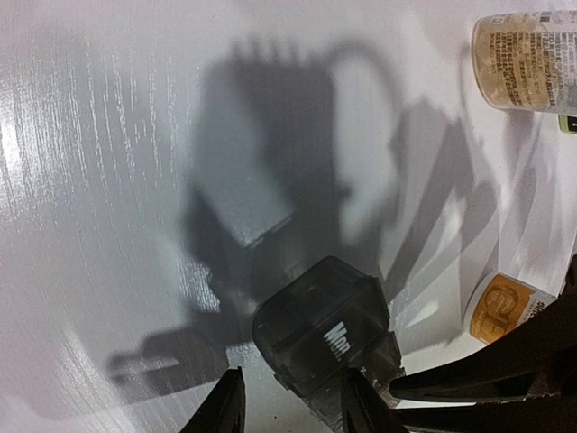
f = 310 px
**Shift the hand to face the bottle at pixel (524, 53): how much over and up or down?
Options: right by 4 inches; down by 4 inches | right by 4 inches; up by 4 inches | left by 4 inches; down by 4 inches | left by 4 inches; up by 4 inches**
right by 4 inches; up by 4 inches

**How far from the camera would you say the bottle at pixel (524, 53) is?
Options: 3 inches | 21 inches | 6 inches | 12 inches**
3 inches

